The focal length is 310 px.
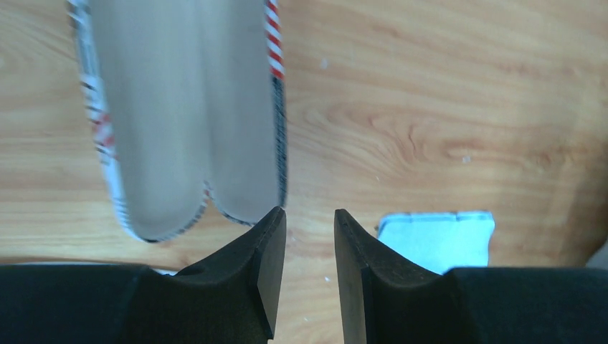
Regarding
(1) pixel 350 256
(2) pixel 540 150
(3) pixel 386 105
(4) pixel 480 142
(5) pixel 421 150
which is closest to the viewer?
(1) pixel 350 256

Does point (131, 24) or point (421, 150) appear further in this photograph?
point (421, 150)

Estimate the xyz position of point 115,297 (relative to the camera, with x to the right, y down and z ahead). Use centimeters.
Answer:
(-2.0, 1.3, 3.2)

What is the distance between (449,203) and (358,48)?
0.553 ft

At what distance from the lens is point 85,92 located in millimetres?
180

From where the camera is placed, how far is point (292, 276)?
9.98 inches

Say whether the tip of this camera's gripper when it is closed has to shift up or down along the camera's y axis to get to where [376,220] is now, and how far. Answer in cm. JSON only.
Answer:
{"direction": "down", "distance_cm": 2.1}

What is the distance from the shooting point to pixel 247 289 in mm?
68

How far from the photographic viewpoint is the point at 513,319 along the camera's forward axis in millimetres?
30

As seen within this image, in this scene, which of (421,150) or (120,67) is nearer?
(120,67)

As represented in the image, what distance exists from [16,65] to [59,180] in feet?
0.21

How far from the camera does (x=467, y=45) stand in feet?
0.86

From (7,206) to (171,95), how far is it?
0.11m

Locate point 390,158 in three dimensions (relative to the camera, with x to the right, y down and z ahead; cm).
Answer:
(6.8, -1.4, 26.1)

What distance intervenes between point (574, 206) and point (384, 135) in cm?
28.3

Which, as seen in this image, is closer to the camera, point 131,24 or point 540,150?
point 131,24

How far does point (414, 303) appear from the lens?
1.77 inches

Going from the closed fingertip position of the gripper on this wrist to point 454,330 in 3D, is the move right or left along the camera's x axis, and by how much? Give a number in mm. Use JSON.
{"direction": "right", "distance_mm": 17}

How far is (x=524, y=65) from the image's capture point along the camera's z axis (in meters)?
0.29

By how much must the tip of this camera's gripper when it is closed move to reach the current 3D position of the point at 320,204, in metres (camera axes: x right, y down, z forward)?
(0.009, 0.005, 0.098)

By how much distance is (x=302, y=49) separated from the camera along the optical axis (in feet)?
0.71

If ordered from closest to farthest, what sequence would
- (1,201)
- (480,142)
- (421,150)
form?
(1,201)
(421,150)
(480,142)

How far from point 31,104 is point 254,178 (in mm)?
134

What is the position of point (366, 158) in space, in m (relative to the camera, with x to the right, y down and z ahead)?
(0.046, -0.013, 0.253)

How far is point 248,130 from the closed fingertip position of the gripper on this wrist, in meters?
0.09

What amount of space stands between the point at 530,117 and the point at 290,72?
252 millimetres

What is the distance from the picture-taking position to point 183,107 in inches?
7.82
